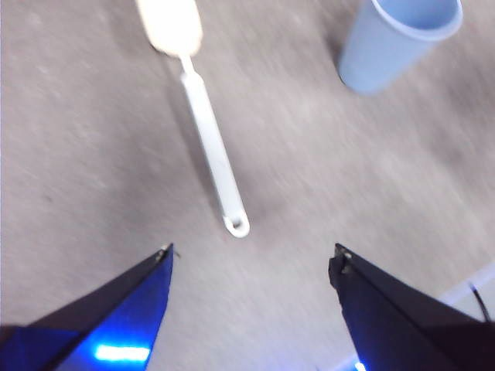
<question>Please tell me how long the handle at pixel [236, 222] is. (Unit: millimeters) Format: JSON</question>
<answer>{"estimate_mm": 177}</answer>
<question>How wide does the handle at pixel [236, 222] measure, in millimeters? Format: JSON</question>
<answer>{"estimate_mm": 20}</answer>
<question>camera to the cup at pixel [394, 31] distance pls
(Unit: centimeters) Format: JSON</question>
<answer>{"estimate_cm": 29.8}</answer>
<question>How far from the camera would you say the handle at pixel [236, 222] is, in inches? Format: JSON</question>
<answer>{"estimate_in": 12.5}</answer>
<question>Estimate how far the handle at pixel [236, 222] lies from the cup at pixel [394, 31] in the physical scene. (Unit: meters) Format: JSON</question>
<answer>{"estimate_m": 0.213}</answer>
